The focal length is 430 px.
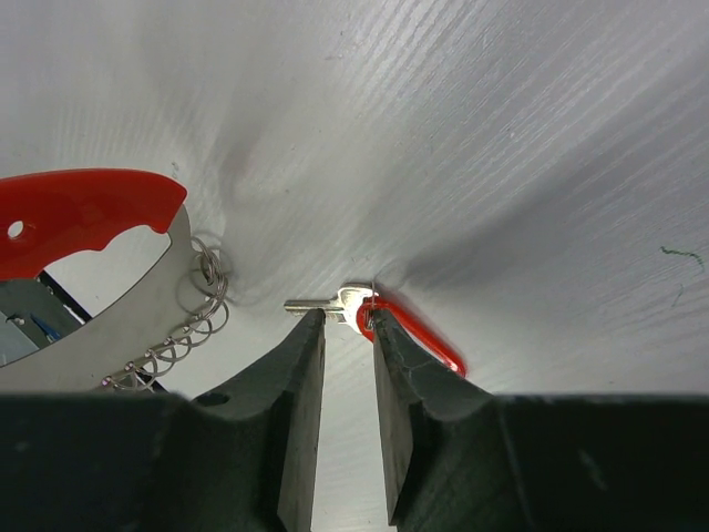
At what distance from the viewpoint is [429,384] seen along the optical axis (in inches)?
3.25

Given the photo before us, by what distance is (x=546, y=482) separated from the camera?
30 mm

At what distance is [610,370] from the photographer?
0.429 feet

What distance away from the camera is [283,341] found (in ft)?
0.358

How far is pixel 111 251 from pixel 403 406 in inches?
9.05

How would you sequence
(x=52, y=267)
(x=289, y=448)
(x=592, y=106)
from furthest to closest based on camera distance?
(x=52, y=267) → (x=592, y=106) → (x=289, y=448)

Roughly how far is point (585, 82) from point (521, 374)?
0.307ft

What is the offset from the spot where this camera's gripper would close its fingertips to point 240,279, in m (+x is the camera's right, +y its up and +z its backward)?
(-0.050, 0.011, -0.048)

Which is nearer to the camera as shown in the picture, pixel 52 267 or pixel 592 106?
pixel 592 106

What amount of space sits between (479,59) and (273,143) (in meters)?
0.073

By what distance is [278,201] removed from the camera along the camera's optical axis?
161mm

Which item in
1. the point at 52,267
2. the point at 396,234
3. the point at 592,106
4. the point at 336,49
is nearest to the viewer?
the point at 592,106

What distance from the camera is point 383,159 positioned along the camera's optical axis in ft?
0.430

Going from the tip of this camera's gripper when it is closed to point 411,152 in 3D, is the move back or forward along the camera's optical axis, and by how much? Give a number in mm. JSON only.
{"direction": "back", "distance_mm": 24}

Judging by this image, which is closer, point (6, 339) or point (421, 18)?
point (421, 18)

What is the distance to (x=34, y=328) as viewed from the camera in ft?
1.220

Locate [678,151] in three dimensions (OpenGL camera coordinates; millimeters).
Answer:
(72, 26, -95)

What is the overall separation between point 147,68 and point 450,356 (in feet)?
0.506

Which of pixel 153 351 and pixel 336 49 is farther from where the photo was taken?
pixel 153 351

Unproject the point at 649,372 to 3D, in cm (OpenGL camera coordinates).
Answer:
(8.6, -3.1, -12.5)

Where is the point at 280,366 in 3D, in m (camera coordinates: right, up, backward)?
(-0.016, -0.021, -0.092)

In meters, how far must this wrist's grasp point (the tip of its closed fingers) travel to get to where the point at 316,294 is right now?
0.032

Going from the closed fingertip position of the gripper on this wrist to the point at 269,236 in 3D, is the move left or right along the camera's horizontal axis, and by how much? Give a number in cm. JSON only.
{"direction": "left", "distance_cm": 3.2}

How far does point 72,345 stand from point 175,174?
0.255ft

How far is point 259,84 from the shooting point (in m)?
0.139

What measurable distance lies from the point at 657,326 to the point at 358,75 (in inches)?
4.24

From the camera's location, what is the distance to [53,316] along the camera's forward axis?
1.114 ft
